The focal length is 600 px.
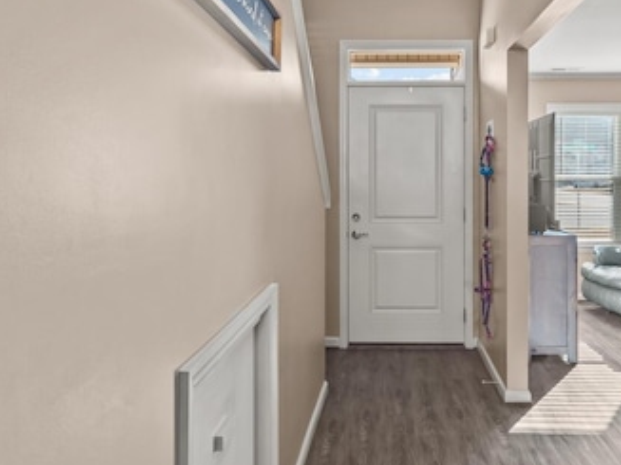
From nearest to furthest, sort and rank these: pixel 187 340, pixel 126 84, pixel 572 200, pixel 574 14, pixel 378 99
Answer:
pixel 126 84 → pixel 187 340 → pixel 574 14 → pixel 378 99 → pixel 572 200

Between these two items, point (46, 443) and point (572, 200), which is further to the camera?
point (572, 200)

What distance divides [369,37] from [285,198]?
2.65m

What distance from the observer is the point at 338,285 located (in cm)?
482

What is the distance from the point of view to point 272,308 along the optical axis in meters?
2.11

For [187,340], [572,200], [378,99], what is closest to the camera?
[187,340]

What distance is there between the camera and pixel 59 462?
822mm

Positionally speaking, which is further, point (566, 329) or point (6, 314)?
point (566, 329)

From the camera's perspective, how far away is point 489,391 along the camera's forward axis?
377 cm

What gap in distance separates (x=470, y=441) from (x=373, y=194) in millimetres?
2142

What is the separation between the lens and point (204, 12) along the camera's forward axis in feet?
4.36

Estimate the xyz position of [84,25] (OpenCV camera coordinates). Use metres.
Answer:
(-0.30, -0.28, 0.83)

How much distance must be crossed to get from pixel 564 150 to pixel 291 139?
4.96 metres

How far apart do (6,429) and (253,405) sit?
1407mm

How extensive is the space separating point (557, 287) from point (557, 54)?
2307 mm

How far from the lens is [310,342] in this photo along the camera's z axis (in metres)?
3.15

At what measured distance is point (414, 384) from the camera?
13.0 ft

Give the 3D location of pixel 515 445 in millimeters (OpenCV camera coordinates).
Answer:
(1036, 1054, 3042)

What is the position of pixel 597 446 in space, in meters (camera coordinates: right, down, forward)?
(1.43, 1.05, 2.97)

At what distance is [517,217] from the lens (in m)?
3.47

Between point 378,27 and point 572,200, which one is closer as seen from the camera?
point 378,27

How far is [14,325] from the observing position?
2.35 feet

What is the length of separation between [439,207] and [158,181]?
3803mm
